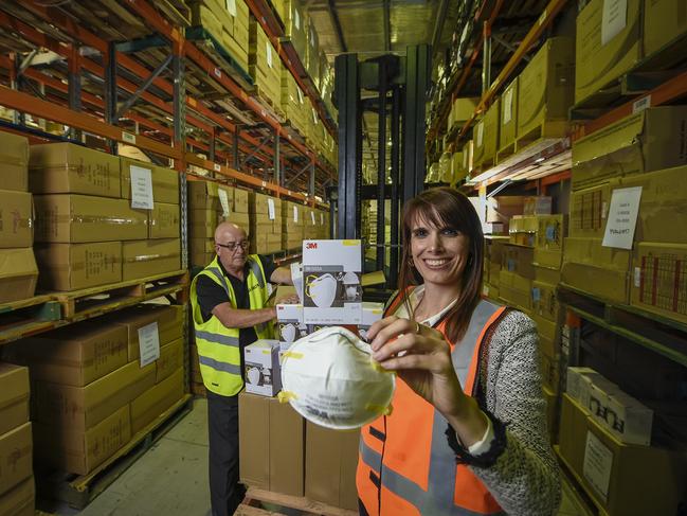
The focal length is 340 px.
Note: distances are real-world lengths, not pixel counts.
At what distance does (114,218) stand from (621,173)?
134 inches

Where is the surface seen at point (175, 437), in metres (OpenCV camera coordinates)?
(-1.64, 1.74, 3.31)

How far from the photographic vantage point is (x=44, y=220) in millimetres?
2291

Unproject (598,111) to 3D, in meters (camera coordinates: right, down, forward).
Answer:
(1.74, -1.00, 2.31)

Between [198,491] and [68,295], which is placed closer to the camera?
[68,295]

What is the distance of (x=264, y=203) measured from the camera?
5.18 meters

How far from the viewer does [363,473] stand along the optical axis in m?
1.24

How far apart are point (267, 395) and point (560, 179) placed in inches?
153

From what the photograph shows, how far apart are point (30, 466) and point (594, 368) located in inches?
172

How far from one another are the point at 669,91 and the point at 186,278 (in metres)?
3.94

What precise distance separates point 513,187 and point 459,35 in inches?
109

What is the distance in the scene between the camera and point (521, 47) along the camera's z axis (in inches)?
132

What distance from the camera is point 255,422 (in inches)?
89.8

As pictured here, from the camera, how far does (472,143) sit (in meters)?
4.84

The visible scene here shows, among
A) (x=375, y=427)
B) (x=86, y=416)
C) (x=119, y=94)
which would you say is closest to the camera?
(x=375, y=427)

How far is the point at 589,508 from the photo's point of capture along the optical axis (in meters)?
2.34

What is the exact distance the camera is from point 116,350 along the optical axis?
278cm

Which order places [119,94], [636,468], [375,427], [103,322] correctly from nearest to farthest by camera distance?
[375,427], [636,468], [103,322], [119,94]

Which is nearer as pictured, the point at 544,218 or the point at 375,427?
the point at 375,427

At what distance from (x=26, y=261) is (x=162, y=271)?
1.23m

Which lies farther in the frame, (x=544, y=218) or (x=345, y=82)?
(x=544, y=218)

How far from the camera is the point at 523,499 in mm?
777

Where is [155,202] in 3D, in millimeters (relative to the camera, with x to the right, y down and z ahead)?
(-1718, -502, 3092)
